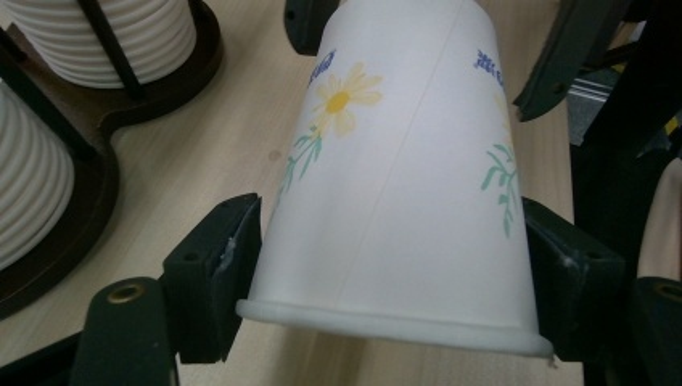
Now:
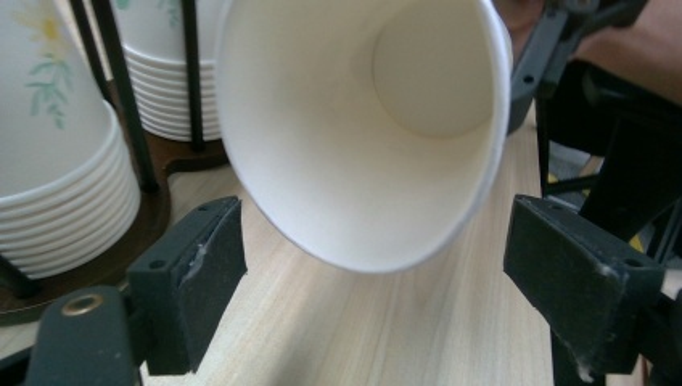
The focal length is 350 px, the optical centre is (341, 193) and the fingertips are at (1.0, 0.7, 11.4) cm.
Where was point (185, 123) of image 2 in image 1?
[106, 65]
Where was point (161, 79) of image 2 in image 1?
[48, 12]
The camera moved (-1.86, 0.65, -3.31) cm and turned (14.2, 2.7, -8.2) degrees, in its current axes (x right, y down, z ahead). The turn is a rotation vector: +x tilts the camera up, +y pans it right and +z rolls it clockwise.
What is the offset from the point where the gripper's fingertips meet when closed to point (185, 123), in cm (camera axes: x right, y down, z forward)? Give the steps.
In image 1: (106, 65)
Lens distortion: small
With the camera's turn undone = (106, 65) rotated by (-14.2, -2.7, 8.2) degrees = (113, 123)
Shift in x = 113 - 185 = -72 px
Pixels from centre = 113 - 341 = -228 px
Depth = (focal length * move right - pixels from centre * move ahead) / shift = (350 * (-1.86) - (-228) * (-3.31)) / (-72) = (-651 - 754.68) / (-72) = -1405.68 / (-72) = 19.5 cm
Right of the camera = (x - centre x) * depth / focal length = (185 - 341) * 19.5 / 350 = -8.7 cm
Down from the camera = (y - centre y) * depth / focal length = (123 - 193) * 19.5 / 350 = -3.9 cm
Offset = (right, down, depth) - fingertips = (-8.7, -3.9, 19.5) - (1.0, 0.7, 11.4) = (-9.7, -4.6, 8.1) cm
Between the fingers? no
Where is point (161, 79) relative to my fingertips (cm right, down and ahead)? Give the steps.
In image 1: (48, 12)
Lens distortion: small
With the camera's turn undone = (48, 12) rotated by (-14.2, -2.7, 8.2) degrees = (73, 70)
Shift in x = 73 - 161 = -88 px
Pixels from centre = 73 - 341 = -268 px
Depth = (focal length * move right - pixels from centre * move ahead) / shift = (350 * (-1.86) - (-268) * (-3.31)) / (-88) = (-651 - 887.08) / (-88) = -1538.08 / (-88) = 17.5 cm
Right of the camera = (x - centre x) * depth / focal length = (161 - 341) * 17.5 / 350 = -9.0 cm
Down from the camera = (y - centre y) * depth / focal length = (79 - 193) * 17.5 / 350 = -5.7 cm
Offset = (right, down, depth) - fingertips = (-9.0, -5.7, 17.5) - (1.0, 0.7, 11.4) = (-10.0, -6.4, 6.1) cm
Between the fingers? no
